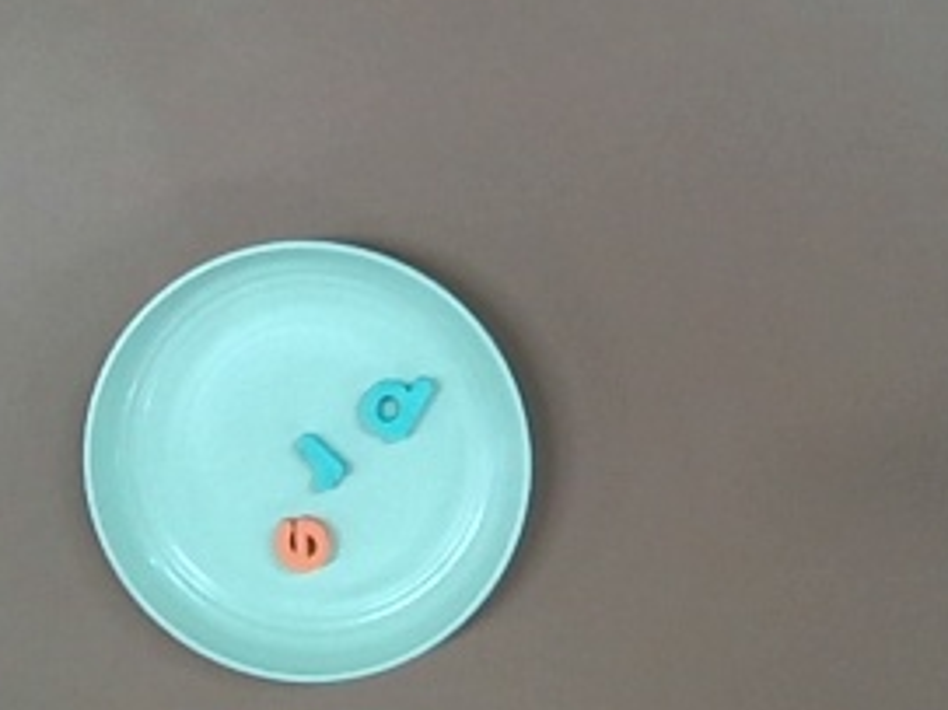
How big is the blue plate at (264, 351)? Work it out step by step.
Actual size ≈ 19.8 cm
Edge pixels: (85, 461), (529, 461)
Apparent size = 529 - 85 = 444 px
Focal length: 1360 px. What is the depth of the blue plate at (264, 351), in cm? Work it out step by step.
Depth = focal length · actual size / apparent size = 1360 · 19.8 / 444 = 60.6 cm
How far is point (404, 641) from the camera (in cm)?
60.9
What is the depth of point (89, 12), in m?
0.609
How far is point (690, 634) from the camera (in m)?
0.619
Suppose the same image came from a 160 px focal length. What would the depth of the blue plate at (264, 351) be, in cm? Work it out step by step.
Depth = focal length · actual size / apparent size = 160 · 19.8 / 444 = 7.1 cm
